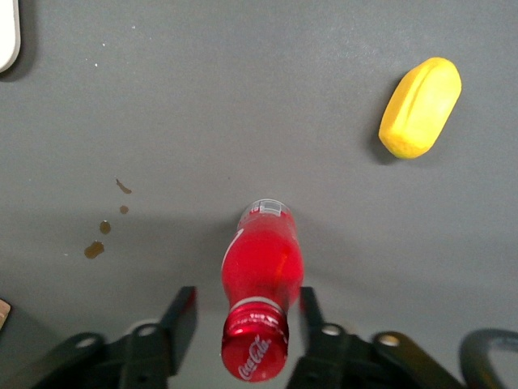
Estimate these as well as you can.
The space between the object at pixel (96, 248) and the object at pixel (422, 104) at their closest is 283 mm.
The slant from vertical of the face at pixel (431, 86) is 73 degrees.
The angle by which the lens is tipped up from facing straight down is 10 degrees.
